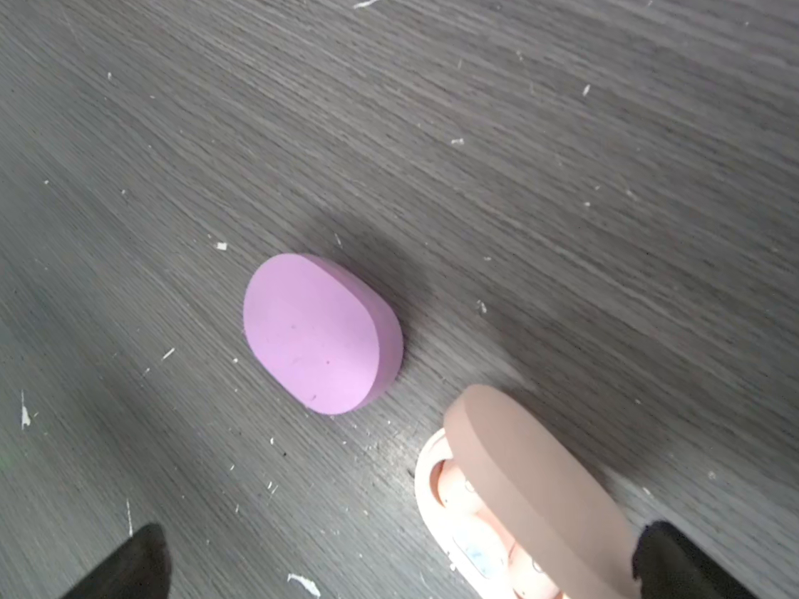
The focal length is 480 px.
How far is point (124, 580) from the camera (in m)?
0.078
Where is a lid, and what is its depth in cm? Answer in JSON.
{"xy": [531, 481], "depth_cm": 10.5}
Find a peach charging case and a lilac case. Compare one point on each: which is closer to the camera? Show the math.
Peach charging case: at (535, 534), depth: about 10.0 cm
Lilac case: at (321, 330), depth: about 15.6 cm
Compare the depths: 10.0 < 15.6
Closer to the camera: peach charging case
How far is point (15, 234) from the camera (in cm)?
28.5
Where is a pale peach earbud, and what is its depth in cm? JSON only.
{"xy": [526, 585], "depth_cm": 13.2}
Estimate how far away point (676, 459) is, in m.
0.135
